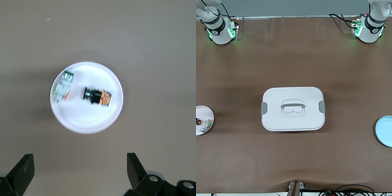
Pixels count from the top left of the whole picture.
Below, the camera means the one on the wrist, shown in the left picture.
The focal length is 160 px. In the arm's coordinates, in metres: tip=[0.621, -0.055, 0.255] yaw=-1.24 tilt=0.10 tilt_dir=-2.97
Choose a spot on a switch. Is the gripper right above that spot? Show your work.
Switch: at (63, 85)
Where the gripper would land: (87, 100)
Error right in the image ≈ -0.055 m
Error up in the image ≈ 0.042 m
Image right, in the arm's axes = (cos(yaw), sin(yaw)) = (cos(-1.24), sin(-1.24)) = (0.325, -0.946)
Image up, in the arm's axes = (-sin(yaw), cos(yaw)) = (0.946, 0.325)
Move = error right × image right + error up × image up = -0.055 × (0.325, -0.946) + 0.042 × (0.946, 0.325) = (0.022, 0.066) m
New position = tip + move = (0.621, -0.055) + (0.022, 0.066) = (0.643, 0.011) m
Distance to move = √(0.022² + 0.066²) = 0.070 m
Lined up (within 0.02 m)? 0.070 ≥ 0.02, so no
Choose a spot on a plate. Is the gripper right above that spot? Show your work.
Plate: at (86, 119)
Where the gripper would land: (87, 100)
Error right in the image ≈ -0.004 m
Error up in the image ≈ -0.056 m
Image right, in the arm's axes = (cos(yaw), sin(yaw)) = (cos(-1.24), sin(-1.24)) = (0.325, -0.946)
Image up, in the arm's axes = (-sin(yaw), cos(yaw)) = (0.946, 0.325)
Move = error right × image right + error up × image up = -0.004 × (0.325, -0.946) + (-0.056) × (0.946, 0.325) = (-0.054, -0.014) m
New position = tip + move = (0.621, -0.055) + (-0.054, -0.014) = (0.567, -0.069) m
Distance to move = √((-0.054)² + (-0.014)²) = 0.056 m
Lined up (within 0.02 m)? 0.056 ≥ 0.02, so no
